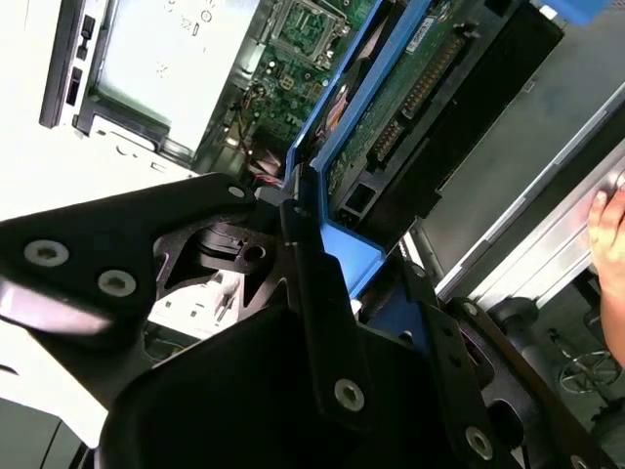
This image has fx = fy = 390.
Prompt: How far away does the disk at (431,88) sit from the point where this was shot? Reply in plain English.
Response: Along the camera's viewing axis, the disk at (431,88) is 4.3 in out.

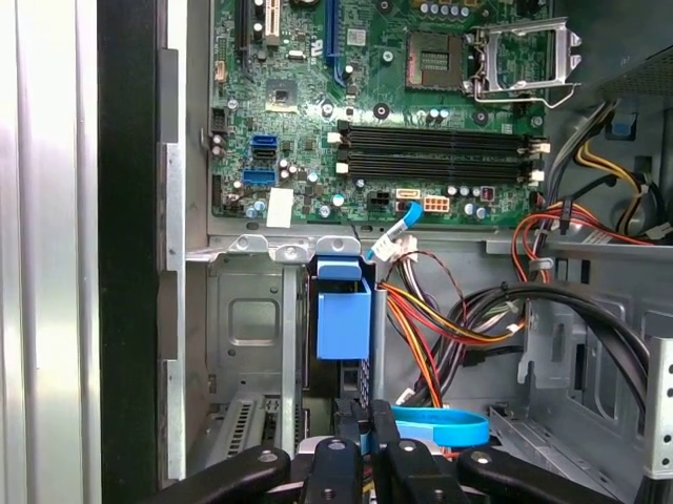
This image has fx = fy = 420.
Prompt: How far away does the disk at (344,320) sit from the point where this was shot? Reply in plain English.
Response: Along the camera's viewing axis, the disk at (344,320) is 6.4 in out.

